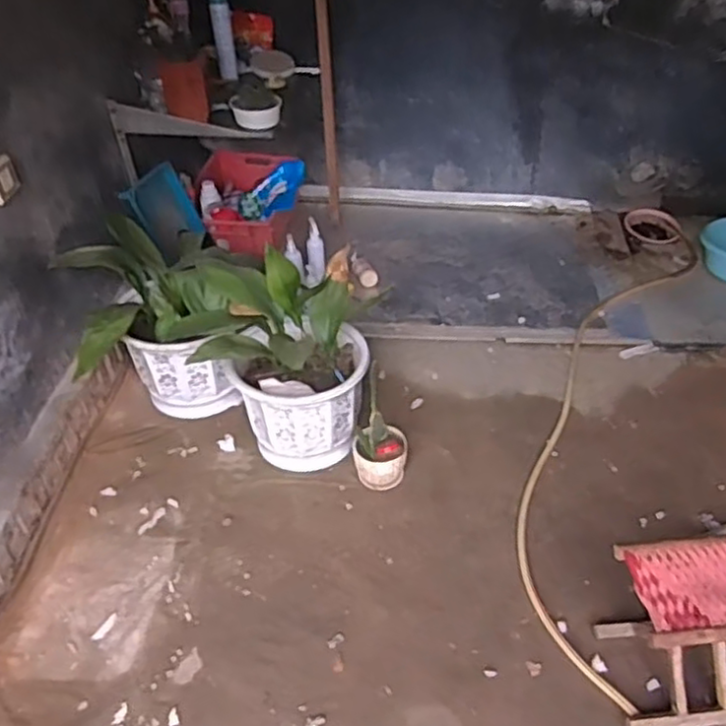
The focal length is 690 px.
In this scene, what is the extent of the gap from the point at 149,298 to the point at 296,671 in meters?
1.11

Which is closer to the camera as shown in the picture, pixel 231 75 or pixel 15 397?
pixel 15 397

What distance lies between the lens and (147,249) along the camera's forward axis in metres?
2.04

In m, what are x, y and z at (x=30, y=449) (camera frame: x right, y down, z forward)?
(-0.822, 0.220, 1.825)

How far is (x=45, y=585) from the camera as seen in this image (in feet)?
5.60

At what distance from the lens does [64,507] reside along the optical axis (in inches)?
74.30

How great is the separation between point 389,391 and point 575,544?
75.5cm

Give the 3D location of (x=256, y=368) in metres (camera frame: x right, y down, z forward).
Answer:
(-0.285, 0.018, 1.947)

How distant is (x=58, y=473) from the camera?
74.59 inches

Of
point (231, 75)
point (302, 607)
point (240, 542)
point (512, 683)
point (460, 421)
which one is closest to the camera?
point (512, 683)

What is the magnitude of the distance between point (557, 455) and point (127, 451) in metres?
1.23

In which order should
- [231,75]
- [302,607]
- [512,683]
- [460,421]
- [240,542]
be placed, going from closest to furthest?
[512,683]
[302,607]
[240,542]
[460,421]
[231,75]

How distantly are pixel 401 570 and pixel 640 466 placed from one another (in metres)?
0.74

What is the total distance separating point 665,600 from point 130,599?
1196 millimetres

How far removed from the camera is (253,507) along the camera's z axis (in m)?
1.85

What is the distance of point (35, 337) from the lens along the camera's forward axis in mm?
1888

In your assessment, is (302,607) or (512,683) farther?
(302,607)

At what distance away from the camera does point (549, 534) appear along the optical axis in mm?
1686

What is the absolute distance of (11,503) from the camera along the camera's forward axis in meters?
1.74

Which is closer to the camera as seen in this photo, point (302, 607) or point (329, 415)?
point (302, 607)

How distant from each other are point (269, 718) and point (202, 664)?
0.715 feet

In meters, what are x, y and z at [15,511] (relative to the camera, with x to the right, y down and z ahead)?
(-0.820, 0.358, 1.742)

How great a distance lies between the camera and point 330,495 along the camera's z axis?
1837 mm
